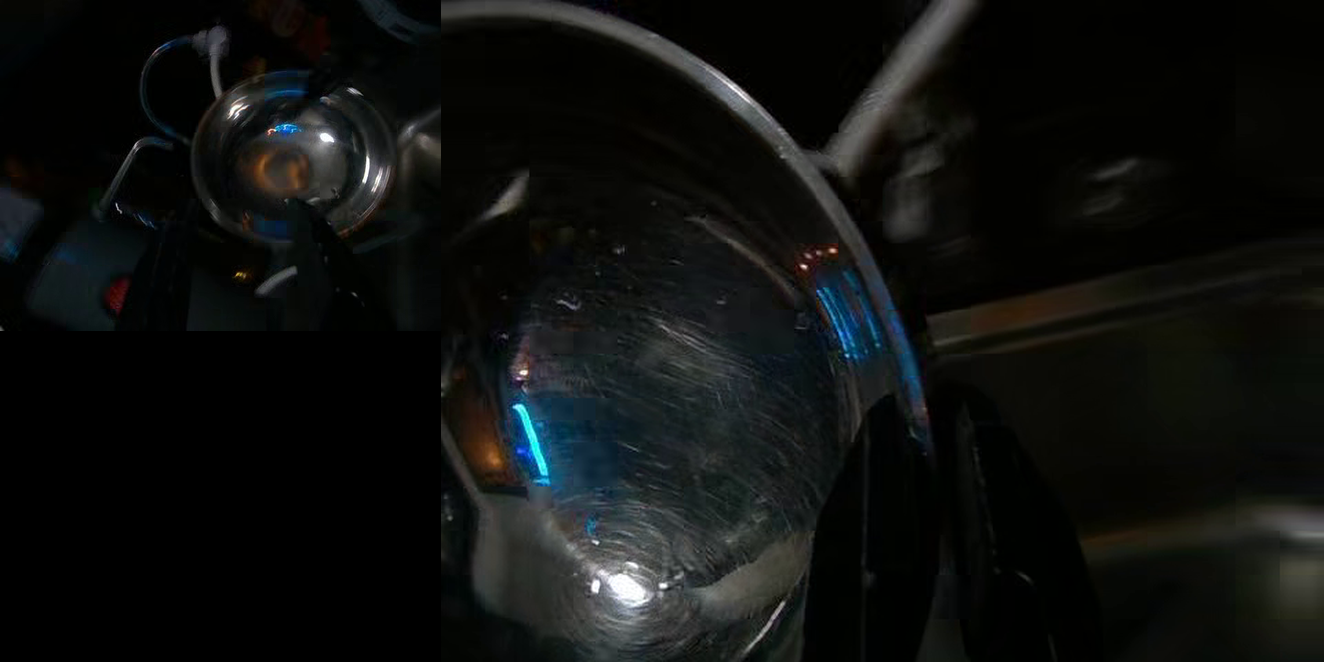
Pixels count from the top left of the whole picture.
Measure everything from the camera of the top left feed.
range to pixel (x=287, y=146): 23.5 centimeters
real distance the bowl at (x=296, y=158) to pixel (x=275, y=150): 1.9 centimeters
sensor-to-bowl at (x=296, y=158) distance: 23.1 centimeters
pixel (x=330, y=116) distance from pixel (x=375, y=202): 7.5 centimeters
